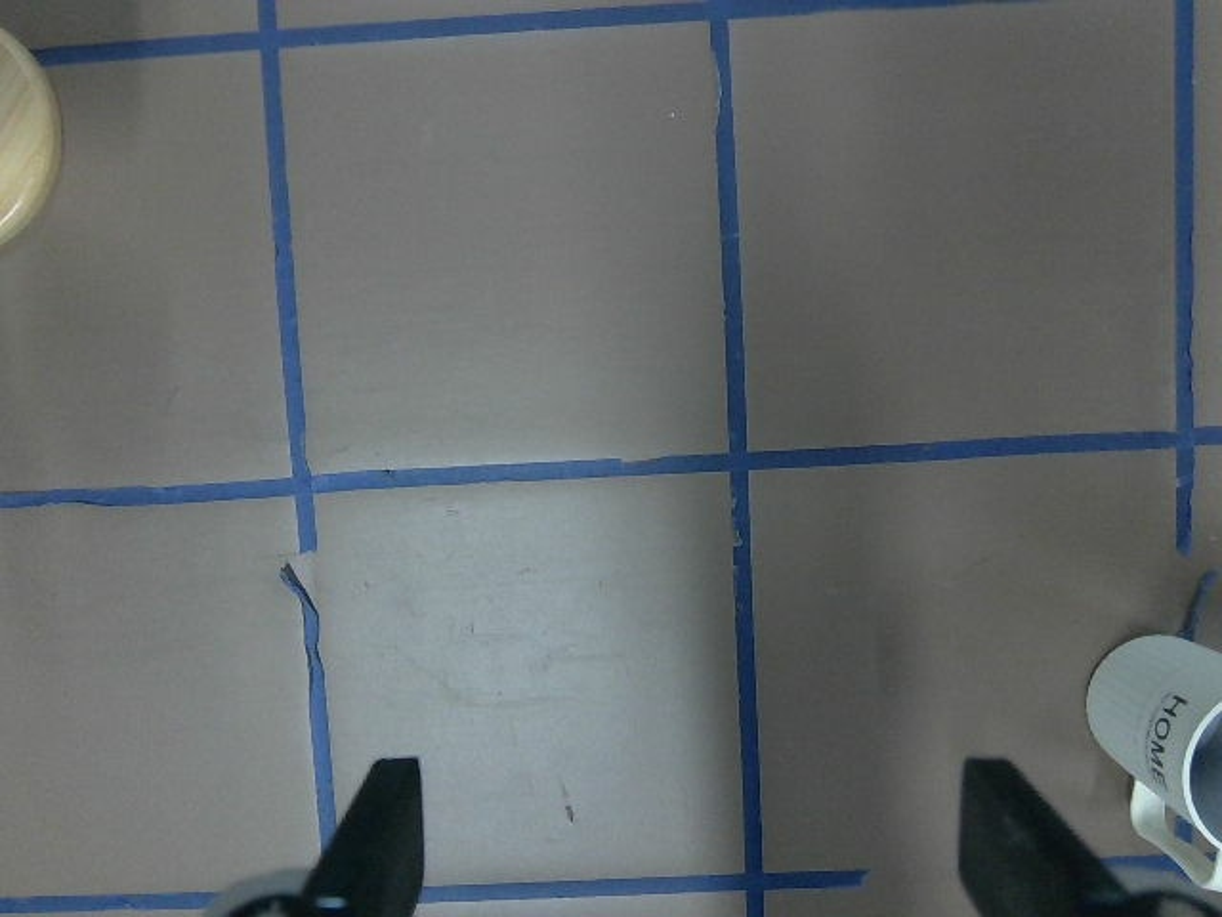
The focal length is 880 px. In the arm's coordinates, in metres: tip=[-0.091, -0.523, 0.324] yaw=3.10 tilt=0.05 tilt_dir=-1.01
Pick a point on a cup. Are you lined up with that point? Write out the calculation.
Cup: at (1156, 688)
Going straight down, the gripper lands at: (655, 526)
Gap right in the picture ≈ 0.249 m
Gap up in the picture ≈ -0.078 m
Picture right, in the arm's axes = (cos(yaw), sin(yaw)) = (cos(3.10), sin(3.10)) = (-0.999, 0.042)
Picture up, in the arm's axes = (-sin(yaw), cos(yaw)) = (-0.042, -0.999)
Move = gap right × picture right + gap up × picture up = 0.249 × (-0.999, 0.042) + (-0.078) × (-0.042, -0.999) = (-0.245, 0.088) m
Target = tip + move = (-0.091, -0.523) + (-0.245, 0.088) = (-0.336, -0.435) m
Distance to move = √((-0.245)² + 0.088²) = 0.260 m
Lined up (within 0.02 m)? 0.260 ≥ 0.02, so no
